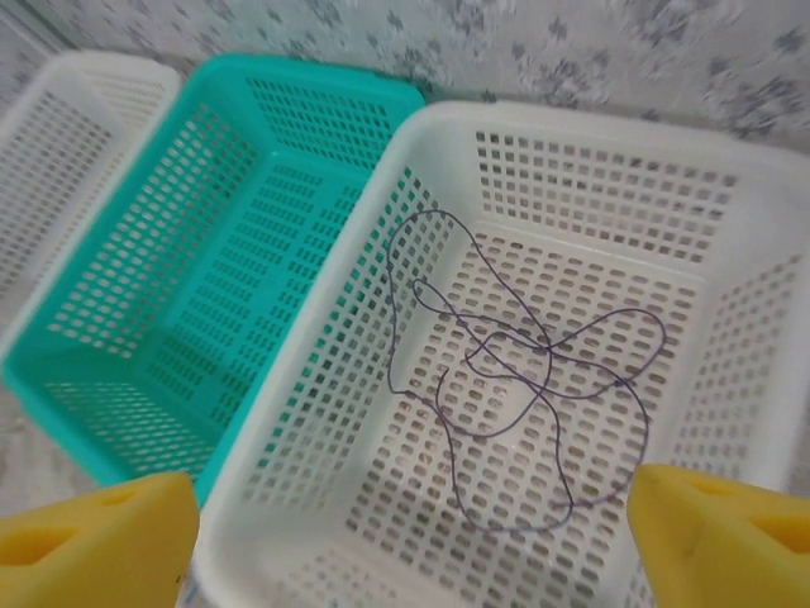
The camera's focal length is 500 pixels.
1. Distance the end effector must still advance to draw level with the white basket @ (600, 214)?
Still 273 millimeters.
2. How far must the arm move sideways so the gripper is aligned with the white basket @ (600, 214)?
137 millimeters to the right.
